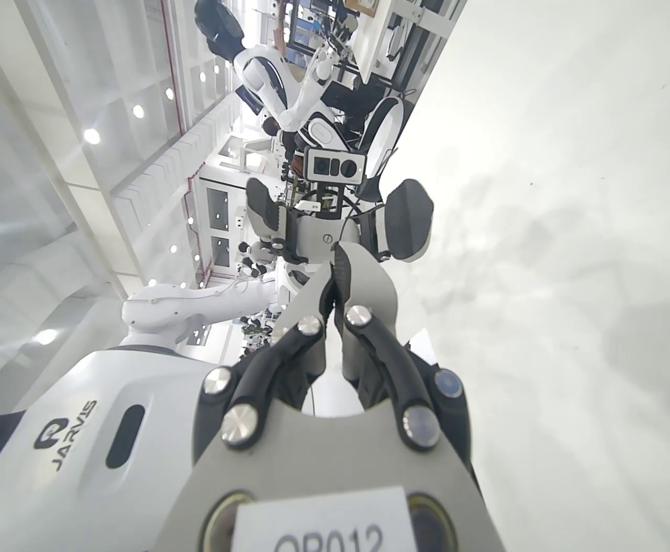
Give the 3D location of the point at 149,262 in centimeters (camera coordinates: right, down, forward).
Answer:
(-413.4, -5.4, 512.8)

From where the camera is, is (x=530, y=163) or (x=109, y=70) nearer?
(x=530, y=163)

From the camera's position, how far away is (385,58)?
2.196 m

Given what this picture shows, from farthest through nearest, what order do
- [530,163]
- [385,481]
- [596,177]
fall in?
1. [530,163]
2. [596,177]
3. [385,481]

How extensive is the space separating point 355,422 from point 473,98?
0.394m

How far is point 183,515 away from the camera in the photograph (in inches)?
1.88

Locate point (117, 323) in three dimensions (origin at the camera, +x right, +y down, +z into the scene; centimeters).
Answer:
(-454.3, 122.5, 479.7)

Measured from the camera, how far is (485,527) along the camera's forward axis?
0.046 meters

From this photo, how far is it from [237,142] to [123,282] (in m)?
4.105

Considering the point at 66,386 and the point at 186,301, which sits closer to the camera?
the point at 66,386

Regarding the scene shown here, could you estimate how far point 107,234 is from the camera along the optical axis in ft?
14.095

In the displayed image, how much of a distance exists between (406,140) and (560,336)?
416mm

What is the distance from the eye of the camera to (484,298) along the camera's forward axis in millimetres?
239

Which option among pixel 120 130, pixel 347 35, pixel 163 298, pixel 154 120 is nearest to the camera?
pixel 163 298

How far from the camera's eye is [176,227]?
5.611 metres

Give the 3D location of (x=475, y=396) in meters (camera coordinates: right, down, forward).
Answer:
(0.133, 0.128, 0.228)

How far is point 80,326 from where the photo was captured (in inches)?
168.97

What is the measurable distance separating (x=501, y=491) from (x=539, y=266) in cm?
18.6

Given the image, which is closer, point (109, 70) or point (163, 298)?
point (163, 298)

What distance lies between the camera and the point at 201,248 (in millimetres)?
6242

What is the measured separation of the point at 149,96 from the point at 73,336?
15.294 feet

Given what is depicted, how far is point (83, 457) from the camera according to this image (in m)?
0.273

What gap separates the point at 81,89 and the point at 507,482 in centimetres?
578.4
